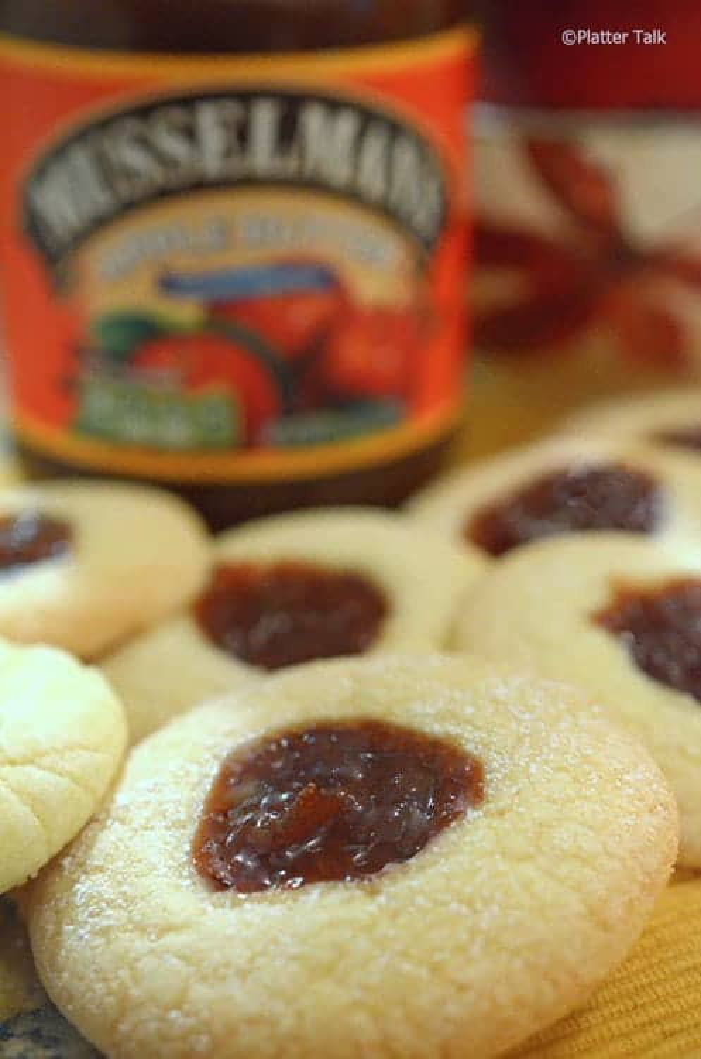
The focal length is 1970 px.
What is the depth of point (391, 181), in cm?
28.9
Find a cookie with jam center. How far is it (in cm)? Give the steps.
Location: (295, 607)
Opposite edges: (109, 678), (476, 551)
Size in the image = √((476 − 109)² + (678 − 551)²) = 388 px
True size ≈ 5.3 cm
Depth = focal length × true size ÷ size in the image = 1970 × 5.3 ÷ 388 = 26.9 cm
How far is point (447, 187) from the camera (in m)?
0.30
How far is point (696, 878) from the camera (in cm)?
23.6
